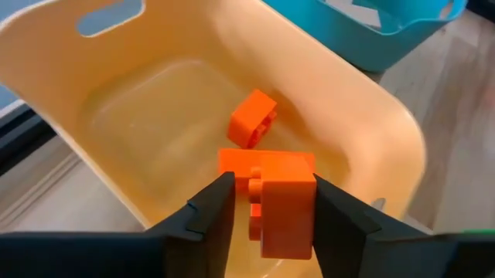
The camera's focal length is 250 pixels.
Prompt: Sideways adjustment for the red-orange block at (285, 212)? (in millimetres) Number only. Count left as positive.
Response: -2

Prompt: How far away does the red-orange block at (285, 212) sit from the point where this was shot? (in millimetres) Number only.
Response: 86

